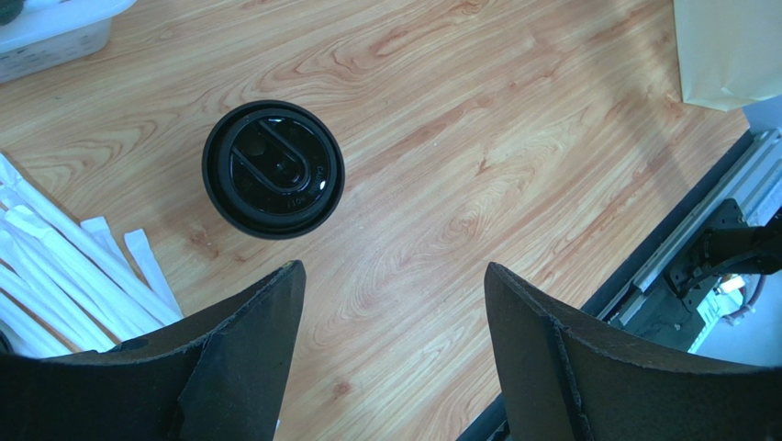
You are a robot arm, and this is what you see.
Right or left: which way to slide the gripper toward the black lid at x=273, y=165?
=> Left.
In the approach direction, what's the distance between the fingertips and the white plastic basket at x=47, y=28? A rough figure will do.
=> About 12 cm.
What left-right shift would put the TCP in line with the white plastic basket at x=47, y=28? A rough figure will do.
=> Left: 18 cm.
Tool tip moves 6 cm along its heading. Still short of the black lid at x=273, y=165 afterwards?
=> Yes.
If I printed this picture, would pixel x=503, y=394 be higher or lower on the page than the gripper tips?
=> Lower.
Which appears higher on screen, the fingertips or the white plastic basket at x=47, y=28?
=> The white plastic basket at x=47, y=28.
